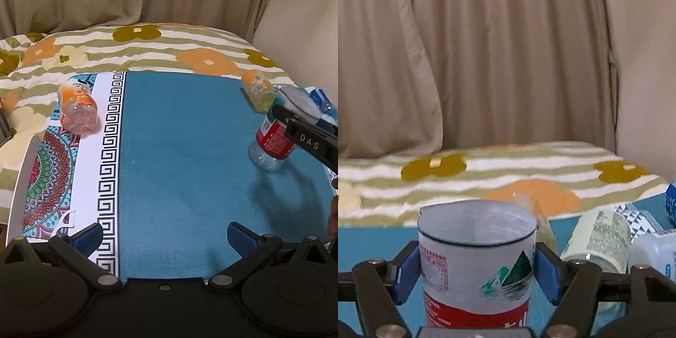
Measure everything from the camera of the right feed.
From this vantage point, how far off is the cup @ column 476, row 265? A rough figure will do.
10 cm
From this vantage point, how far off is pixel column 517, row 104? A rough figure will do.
141 cm
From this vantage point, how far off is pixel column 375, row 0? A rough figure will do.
109 cm
